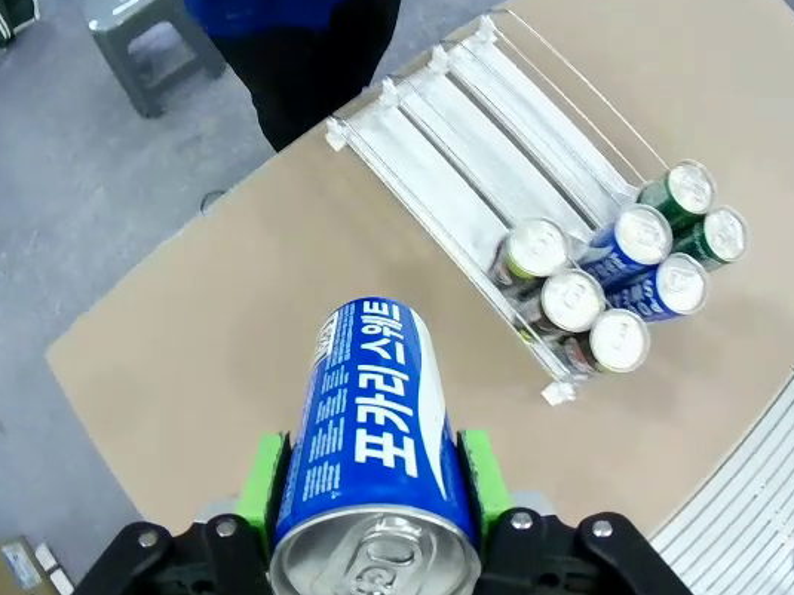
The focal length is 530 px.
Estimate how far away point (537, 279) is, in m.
0.430
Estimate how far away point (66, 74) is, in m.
1.637
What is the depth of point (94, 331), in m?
0.554
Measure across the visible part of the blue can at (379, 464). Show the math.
Actual size ≈ 4.3 cm
Edge pixels: (292, 452), (461, 476)
Size in pixels = √((461 − 292)² + (476 − 452)²) = 171 px
